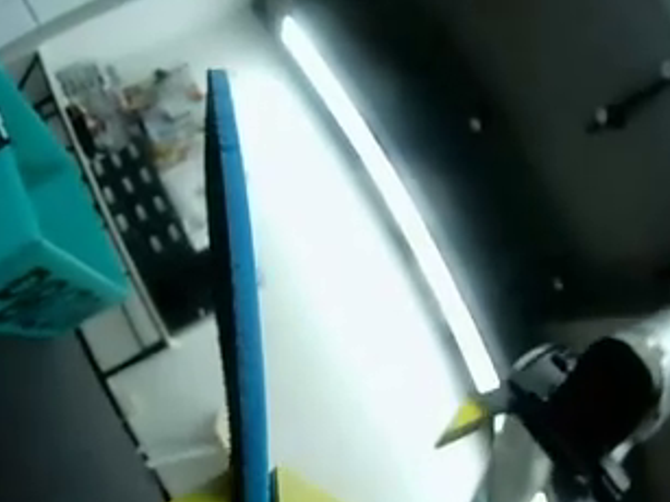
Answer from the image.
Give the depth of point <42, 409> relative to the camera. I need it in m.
0.476 m.
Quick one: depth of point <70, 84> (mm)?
2968 mm.
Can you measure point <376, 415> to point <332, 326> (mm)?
722 mm.
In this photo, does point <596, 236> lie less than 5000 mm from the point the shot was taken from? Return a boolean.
True
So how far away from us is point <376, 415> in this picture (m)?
3.145 m.
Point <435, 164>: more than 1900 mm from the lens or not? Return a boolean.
True
